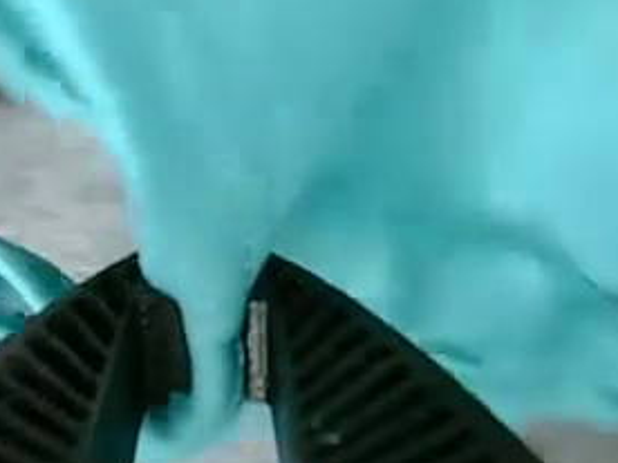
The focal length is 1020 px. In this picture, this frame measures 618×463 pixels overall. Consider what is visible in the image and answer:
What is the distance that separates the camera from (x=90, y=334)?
11.2 centimetres

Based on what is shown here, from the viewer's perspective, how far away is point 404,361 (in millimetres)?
106

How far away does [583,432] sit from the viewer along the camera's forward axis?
264 millimetres

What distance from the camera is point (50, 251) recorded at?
232 millimetres

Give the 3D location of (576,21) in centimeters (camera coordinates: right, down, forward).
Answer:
(5.2, -4.1, 20.0)

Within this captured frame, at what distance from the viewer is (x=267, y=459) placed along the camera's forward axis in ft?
0.858

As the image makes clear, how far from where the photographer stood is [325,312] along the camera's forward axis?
115 millimetres

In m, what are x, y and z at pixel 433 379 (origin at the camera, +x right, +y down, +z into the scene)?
(0.012, 0.014, 0.103)

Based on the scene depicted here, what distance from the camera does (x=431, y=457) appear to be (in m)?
0.094

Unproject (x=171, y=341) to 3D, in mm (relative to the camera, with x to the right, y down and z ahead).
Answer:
(-16, 13, 122)

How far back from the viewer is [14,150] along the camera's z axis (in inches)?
8.69

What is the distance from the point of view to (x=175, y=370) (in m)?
0.124
